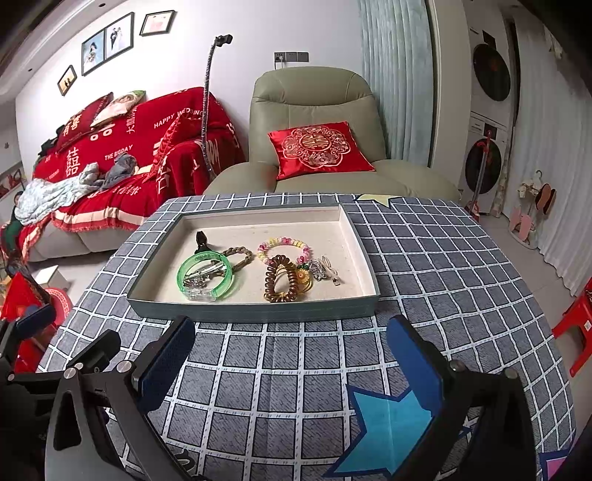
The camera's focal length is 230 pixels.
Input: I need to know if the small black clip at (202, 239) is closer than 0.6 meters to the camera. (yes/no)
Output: yes
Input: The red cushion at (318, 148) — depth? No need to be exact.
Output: 90 centimeters or so.
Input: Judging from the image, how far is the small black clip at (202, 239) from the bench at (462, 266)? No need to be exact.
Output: 40 centimeters
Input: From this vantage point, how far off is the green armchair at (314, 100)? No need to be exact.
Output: That's 107 centimeters.
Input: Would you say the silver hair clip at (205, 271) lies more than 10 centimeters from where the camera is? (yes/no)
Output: yes
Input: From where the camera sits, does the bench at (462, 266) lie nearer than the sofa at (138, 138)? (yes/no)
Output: yes
